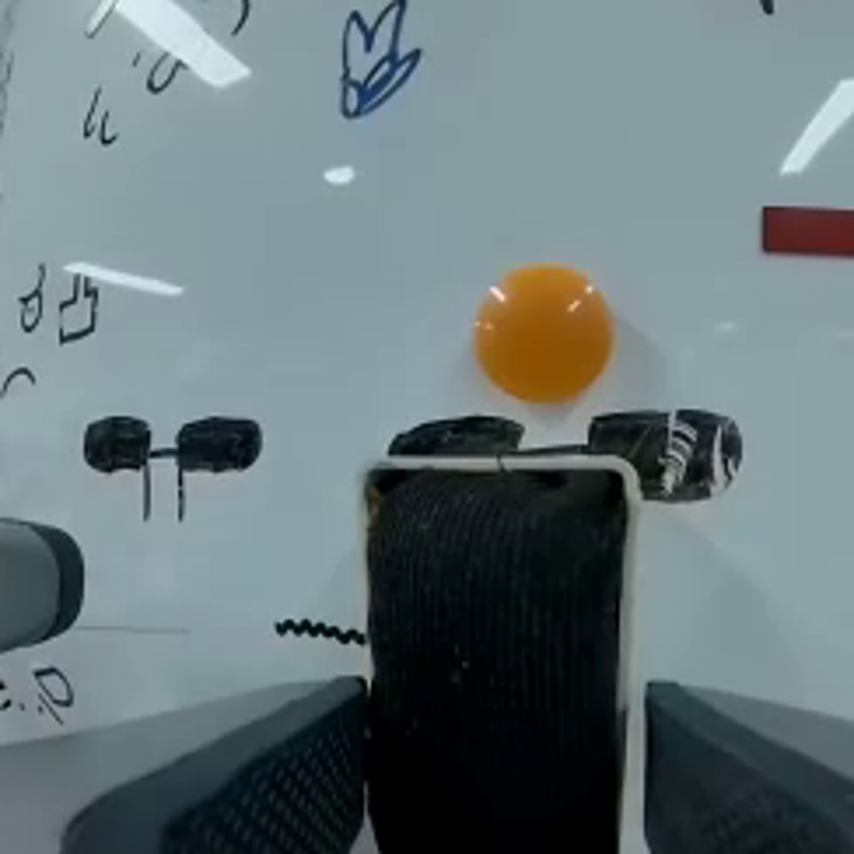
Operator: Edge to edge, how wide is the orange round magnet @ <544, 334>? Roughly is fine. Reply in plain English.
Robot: About 29 mm.
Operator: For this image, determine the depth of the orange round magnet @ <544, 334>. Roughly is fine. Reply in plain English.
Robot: I'd estimate 108 mm.
